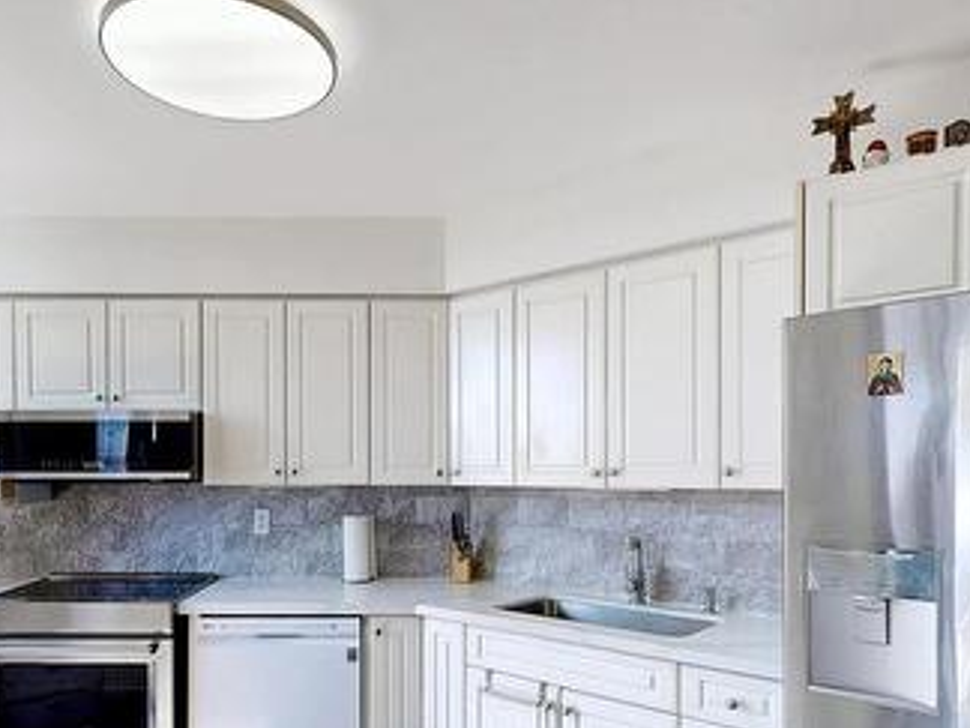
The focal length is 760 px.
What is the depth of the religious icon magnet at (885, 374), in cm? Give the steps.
Edge pixels: (884, 351), (884, 397)
Actual size ≈ 9.7 cm
Size in pixels = 397 - 351 = 46 px
Depth = focal length · actual size / size in pixels = 760 · 9.7 / 46 = 160.3 cm
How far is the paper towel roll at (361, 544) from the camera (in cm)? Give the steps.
Edge pixels: (358, 513), (360, 584)
Actual size ≈ 31.5 cm
Size in pixels = √((360 - 358)² + (584 - 513)²) = 71 px
Depth = focal length · actual size / size in pixels = 760 · 31.5 / 71 = 337.2 cm
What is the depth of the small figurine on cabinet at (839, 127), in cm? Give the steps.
Edge pixels: (846, 91), (846, 173)
Actual size ≈ 20.5 cm
Size in pixels = 173 - 91 = 82 px
Depth = focal length · actual size / size in pixels = 760 · 20.5 / 82 = 190.0 cm
